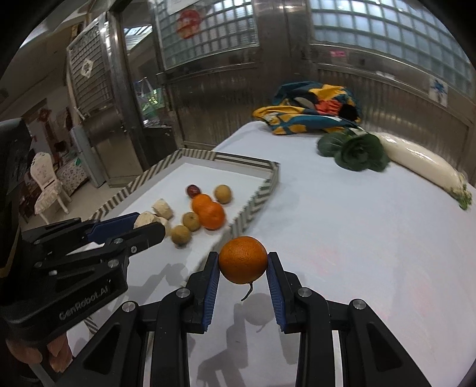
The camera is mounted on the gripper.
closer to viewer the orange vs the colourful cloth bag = the orange
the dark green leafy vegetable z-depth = 0.314 m
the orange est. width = 0.032 m
